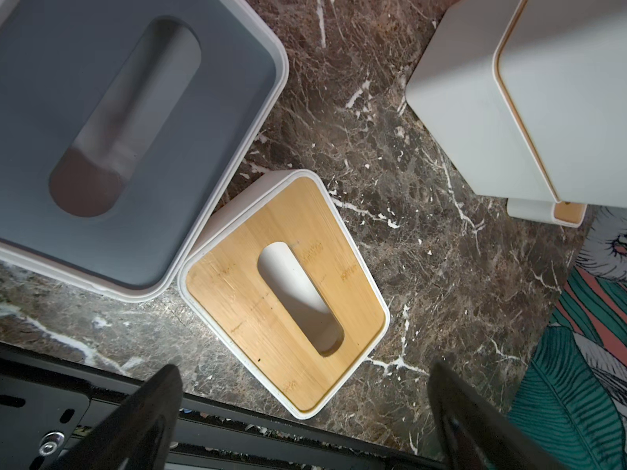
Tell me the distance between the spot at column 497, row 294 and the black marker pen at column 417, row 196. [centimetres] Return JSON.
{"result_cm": null}

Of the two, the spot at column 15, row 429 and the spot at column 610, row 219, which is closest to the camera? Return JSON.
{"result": "spot at column 15, row 429"}

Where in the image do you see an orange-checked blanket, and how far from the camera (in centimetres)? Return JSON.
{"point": null, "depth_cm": null}

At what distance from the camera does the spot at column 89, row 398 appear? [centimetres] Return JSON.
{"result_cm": 19.7}

